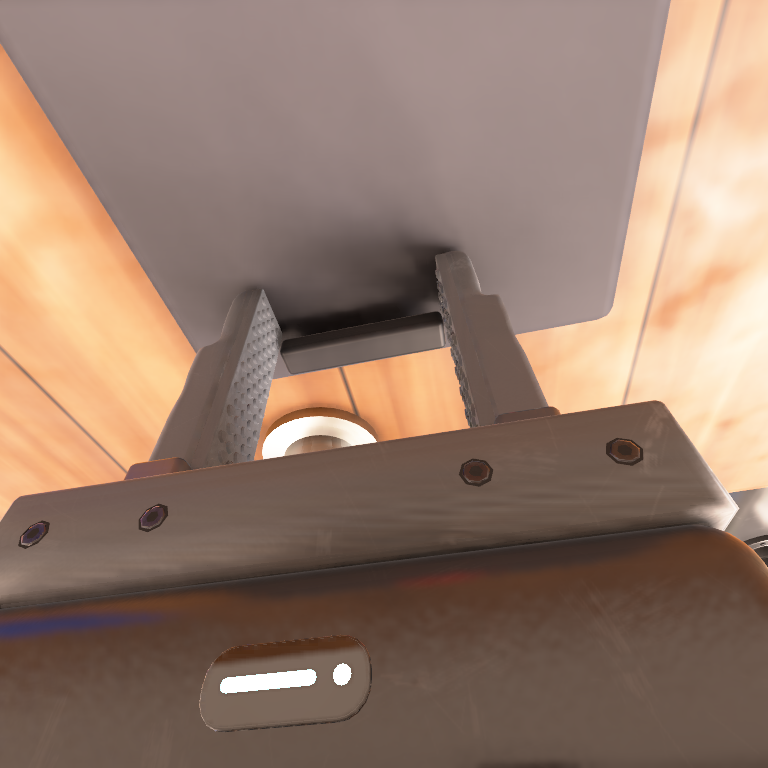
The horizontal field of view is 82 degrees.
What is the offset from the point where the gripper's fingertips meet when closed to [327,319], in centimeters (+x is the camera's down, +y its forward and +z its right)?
(0.7, 0.7, -1.0)

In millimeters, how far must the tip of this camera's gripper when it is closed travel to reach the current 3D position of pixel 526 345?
83

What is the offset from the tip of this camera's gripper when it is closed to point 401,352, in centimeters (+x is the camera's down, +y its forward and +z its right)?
(1.9, 0.0, 1.6)

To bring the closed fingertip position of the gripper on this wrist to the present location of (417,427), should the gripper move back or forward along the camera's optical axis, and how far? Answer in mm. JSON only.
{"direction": "forward", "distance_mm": 71}

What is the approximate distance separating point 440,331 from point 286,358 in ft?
0.175

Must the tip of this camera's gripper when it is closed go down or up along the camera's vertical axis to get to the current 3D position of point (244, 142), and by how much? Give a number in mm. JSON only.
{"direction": "up", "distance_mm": 35}

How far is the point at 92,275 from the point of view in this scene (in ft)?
0.518

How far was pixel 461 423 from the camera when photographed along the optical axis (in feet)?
0.729

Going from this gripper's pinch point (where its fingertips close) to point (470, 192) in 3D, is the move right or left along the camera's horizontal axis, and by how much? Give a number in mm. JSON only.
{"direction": "right", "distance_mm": 36}

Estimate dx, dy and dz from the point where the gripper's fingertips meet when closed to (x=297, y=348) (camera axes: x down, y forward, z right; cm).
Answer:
(1.8, -0.2, -1.9)

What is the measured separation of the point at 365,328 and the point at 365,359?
1.1cm

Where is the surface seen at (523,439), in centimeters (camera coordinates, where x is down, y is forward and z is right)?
(0.8, 6.6, 2.1)

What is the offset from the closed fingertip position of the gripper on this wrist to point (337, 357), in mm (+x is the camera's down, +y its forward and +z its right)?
(21, 1, -6)

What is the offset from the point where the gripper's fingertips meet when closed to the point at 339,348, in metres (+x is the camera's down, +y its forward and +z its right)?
(0.018, -0.002, -0.005)

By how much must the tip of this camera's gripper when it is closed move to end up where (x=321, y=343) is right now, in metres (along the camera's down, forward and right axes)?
(0.016, -0.003, -0.011)

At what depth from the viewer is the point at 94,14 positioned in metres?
0.099

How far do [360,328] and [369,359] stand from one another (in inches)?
0.45

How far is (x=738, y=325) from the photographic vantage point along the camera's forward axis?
0.617 feet

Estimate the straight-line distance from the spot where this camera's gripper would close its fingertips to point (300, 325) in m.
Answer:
0.023

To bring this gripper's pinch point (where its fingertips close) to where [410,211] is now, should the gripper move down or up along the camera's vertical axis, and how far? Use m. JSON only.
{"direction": "up", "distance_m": 0.022}
